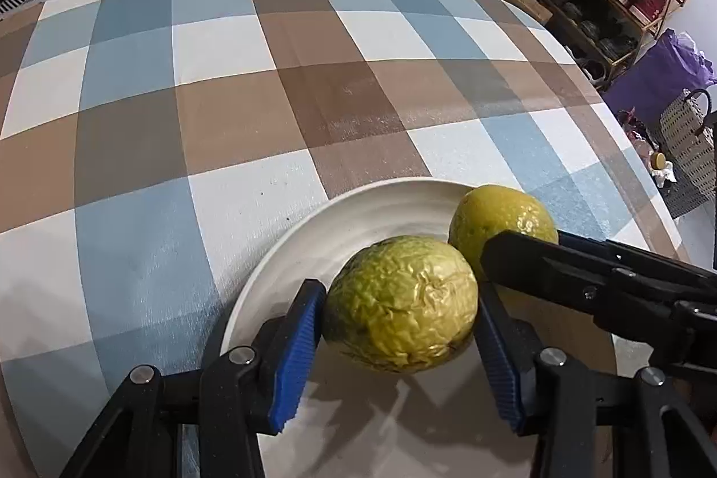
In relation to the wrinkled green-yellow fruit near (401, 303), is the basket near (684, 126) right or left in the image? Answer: right
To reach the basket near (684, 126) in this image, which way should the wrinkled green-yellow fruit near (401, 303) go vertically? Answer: up
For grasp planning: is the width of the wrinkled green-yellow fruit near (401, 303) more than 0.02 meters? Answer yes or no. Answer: yes
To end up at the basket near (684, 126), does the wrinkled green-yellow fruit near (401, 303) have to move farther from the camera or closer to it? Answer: farther
